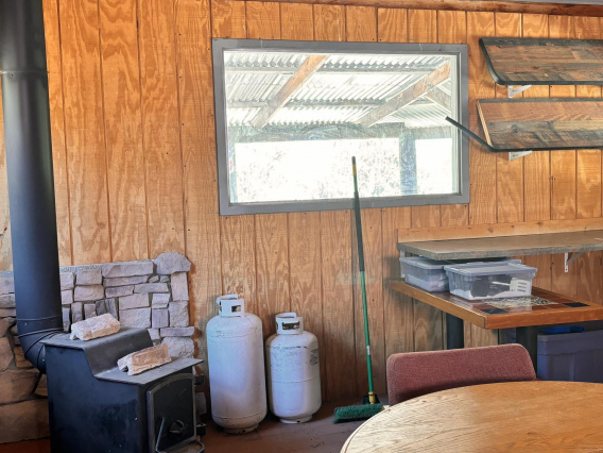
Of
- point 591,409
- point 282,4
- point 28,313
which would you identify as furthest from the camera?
point 282,4

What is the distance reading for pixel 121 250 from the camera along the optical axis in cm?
397

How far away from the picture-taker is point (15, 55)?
3.30 m

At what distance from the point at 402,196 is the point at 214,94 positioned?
1.29 m

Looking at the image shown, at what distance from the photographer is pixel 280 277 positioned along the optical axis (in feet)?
13.8

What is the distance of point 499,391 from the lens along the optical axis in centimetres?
209

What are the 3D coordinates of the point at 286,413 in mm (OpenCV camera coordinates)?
(-84, 1037, 3952)

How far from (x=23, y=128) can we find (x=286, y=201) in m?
1.50

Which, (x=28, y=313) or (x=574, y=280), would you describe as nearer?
(x=28, y=313)

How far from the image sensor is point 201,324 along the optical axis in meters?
4.08

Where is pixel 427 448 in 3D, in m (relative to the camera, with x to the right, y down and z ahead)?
(0.30, 0.53, 1.70)

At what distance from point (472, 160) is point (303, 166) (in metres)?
1.09

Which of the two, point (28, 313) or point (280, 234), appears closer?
point (28, 313)

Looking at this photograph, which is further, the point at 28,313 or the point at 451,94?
the point at 451,94

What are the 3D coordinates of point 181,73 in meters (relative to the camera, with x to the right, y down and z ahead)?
(-0.67, -0.85, 3.97)

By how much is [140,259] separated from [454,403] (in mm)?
2419

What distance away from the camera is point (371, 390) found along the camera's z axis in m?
4.12

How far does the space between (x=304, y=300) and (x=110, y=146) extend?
1.42 meters

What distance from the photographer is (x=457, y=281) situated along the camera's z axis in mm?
3728

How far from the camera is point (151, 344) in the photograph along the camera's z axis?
11.1ft

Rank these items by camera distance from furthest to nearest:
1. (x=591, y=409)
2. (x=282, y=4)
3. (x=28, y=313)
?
(x=282, y=4) > (x=28, y=313) > (x=591, y=409)

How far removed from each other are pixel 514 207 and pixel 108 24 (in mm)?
2685

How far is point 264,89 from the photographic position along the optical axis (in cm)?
414
